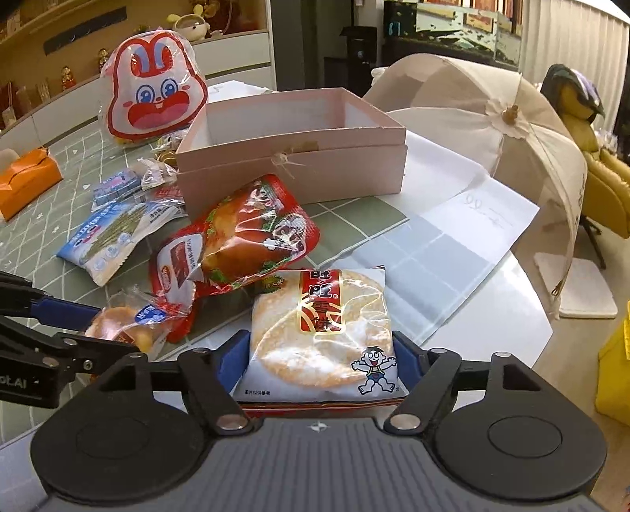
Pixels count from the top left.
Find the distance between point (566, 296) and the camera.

105.8 cm

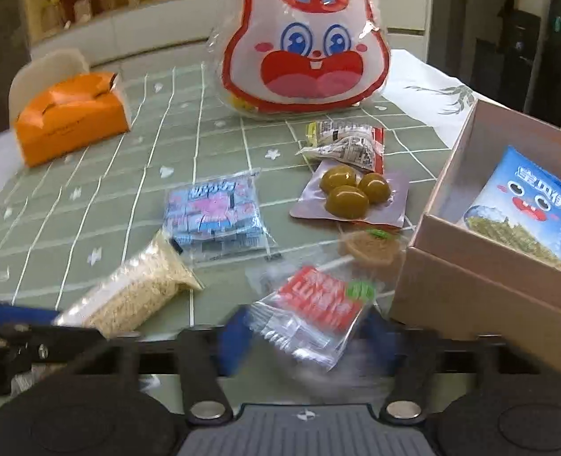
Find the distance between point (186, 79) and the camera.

49.3 cm

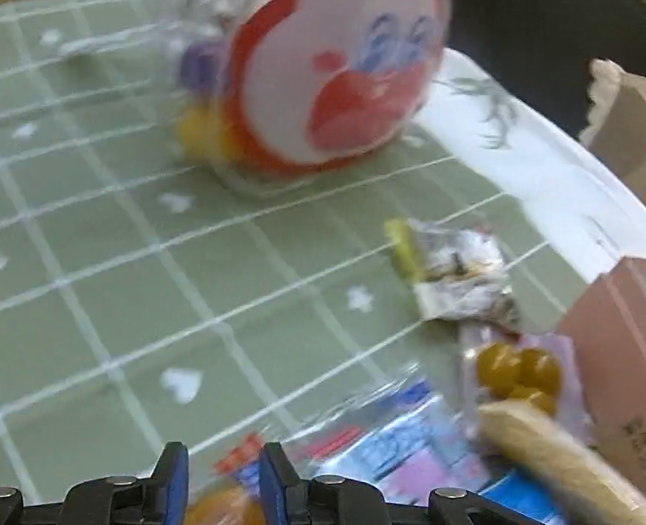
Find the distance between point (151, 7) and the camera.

38.3 cm

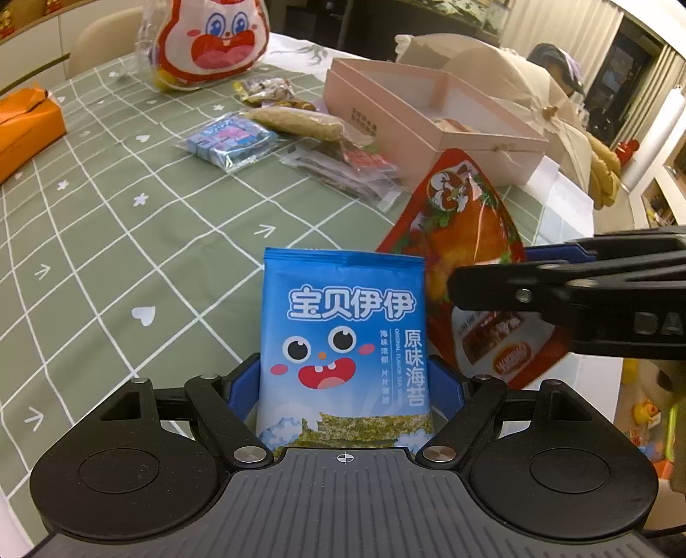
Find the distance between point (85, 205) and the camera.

19.6 cm

